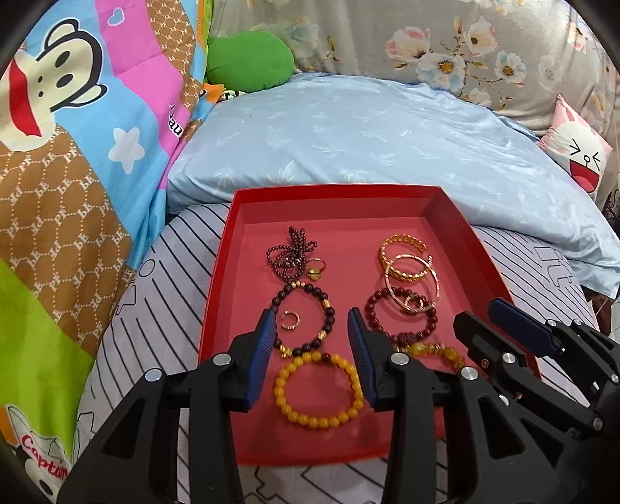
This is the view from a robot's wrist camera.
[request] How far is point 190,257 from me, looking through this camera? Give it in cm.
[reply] 24.4 centimetres
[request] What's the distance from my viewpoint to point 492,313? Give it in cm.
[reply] 11.9 centimetres
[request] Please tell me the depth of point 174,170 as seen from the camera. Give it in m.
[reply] 0.302 metres
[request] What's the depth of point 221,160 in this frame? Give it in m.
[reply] 0.310 metres
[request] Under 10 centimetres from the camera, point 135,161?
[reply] no
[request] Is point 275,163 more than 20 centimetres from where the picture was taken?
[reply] yes
